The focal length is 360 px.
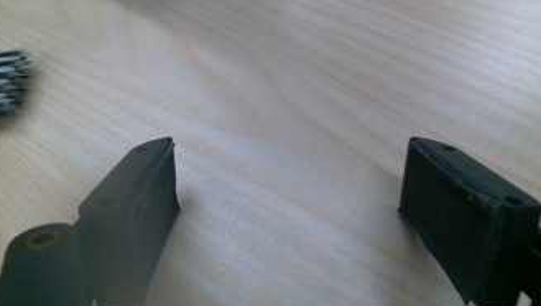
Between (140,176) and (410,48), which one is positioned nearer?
(140,176)

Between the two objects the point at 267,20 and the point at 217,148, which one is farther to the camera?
the point at 267,20

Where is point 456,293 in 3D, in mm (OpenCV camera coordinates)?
(49, 37, 97)

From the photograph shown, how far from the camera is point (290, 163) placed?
114mm

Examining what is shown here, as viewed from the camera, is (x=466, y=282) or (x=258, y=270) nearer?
(x=466, y=282)

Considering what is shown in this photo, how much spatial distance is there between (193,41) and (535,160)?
0.126m

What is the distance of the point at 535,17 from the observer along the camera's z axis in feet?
0.483

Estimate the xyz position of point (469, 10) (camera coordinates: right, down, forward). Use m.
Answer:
(0.083, -0.059, 0.149)

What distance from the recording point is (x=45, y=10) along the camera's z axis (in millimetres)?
146

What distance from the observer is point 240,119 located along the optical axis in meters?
0.121

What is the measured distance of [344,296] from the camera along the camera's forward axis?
0.096 metres

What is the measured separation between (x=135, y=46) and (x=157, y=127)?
4.0cm

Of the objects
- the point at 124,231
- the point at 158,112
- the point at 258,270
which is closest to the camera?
the point at 124,231

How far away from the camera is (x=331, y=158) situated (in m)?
0.115

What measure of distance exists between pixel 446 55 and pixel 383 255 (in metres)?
0.083

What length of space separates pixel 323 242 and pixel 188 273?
3.8cm

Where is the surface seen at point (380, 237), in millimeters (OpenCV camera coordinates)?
(31, 24, 104)

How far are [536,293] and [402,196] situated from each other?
0.045 meters

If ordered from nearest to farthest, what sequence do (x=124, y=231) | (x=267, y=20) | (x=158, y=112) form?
(x=124, y=231) < (x=158, y=112) < (x=267, y=20)

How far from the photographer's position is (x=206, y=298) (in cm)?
9.5

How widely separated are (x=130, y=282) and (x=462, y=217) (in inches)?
2.54

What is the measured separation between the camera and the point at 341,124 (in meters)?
0.121

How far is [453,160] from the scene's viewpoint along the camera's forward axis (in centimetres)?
7.9
